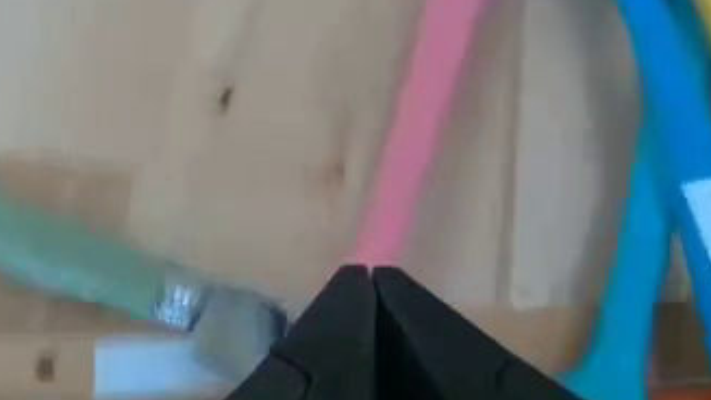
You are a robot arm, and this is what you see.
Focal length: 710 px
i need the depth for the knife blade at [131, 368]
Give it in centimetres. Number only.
15.6
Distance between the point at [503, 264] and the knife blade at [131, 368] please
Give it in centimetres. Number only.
9.1
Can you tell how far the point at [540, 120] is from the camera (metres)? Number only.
0.191
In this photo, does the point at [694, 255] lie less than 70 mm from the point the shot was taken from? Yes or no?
No.
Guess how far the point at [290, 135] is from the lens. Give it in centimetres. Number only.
18.4
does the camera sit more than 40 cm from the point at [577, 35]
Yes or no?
No.
